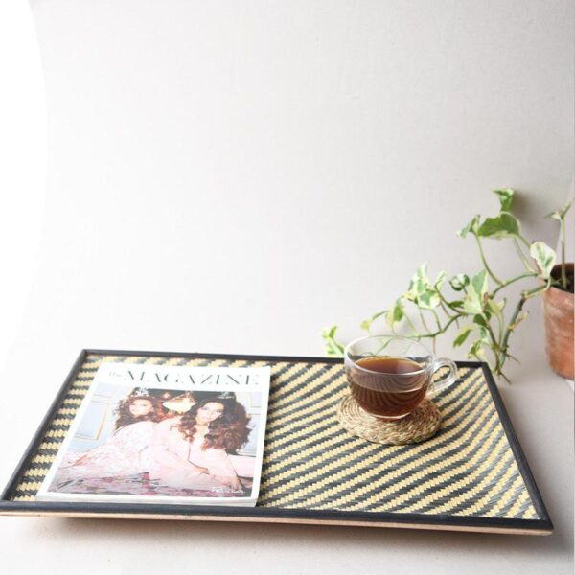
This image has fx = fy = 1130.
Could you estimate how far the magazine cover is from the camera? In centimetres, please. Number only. 109.2
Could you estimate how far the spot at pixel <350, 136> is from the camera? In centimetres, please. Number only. 121.6
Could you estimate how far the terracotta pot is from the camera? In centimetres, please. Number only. 119.4
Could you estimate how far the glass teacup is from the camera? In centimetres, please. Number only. 109.7
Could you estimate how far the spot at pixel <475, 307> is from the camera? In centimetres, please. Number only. 119.6
